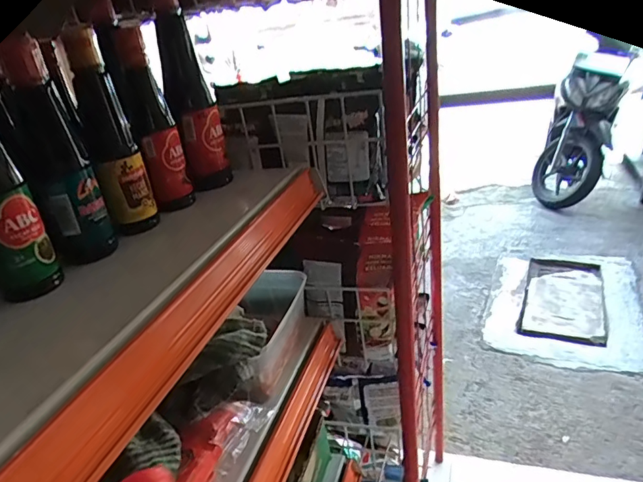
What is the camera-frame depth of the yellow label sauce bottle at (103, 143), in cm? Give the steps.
Edge pixels: (72, 29), (141, 232)
Real span across the view ≈ 17.6 cm
Span in pixels = √((141 − 72)² + (232 − 29)²) = 214 px
Focal length ≈ 490 px
Distance = focal length × real span / span in pixels = 490 × 17.6 / 214 = 40.3 cm
